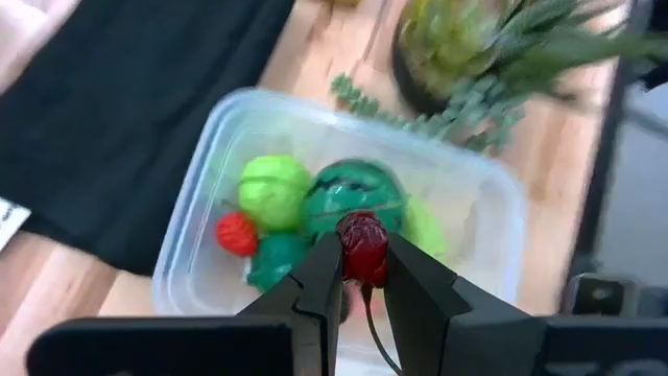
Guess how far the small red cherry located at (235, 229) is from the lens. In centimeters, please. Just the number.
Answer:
19.7
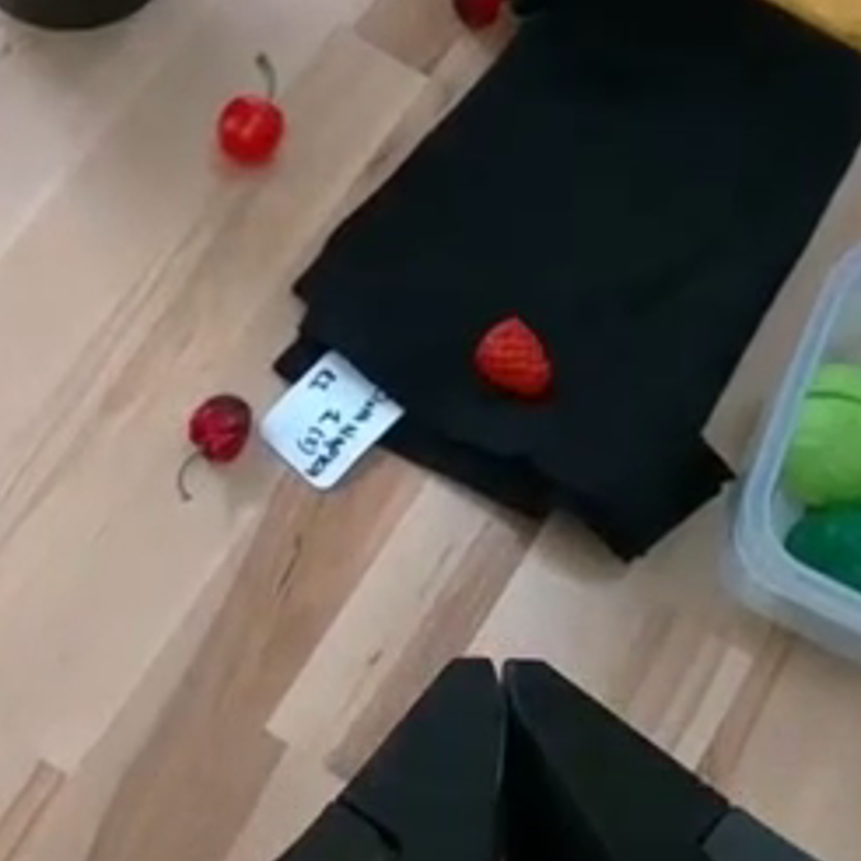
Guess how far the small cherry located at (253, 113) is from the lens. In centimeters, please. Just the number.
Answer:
42.5
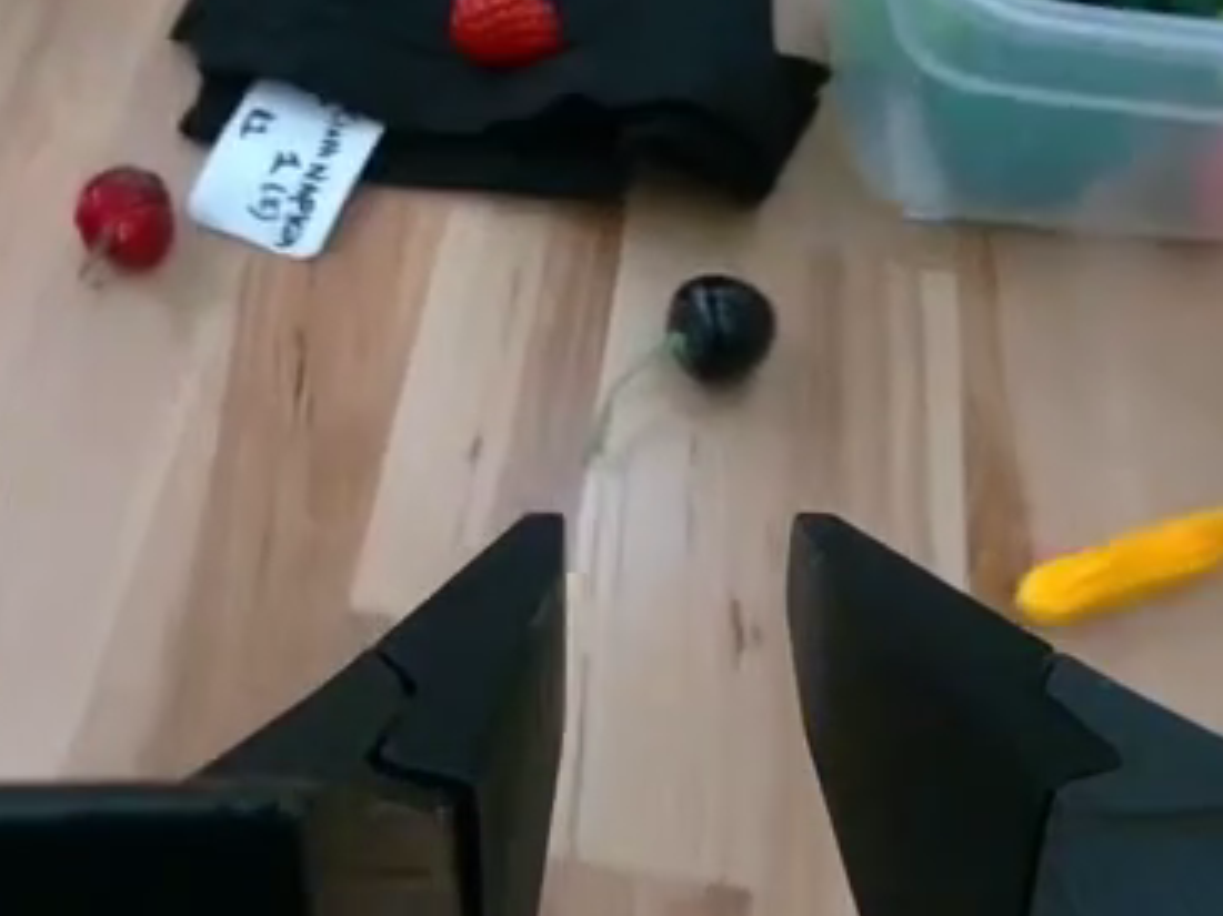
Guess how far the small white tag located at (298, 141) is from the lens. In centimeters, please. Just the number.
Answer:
26.9
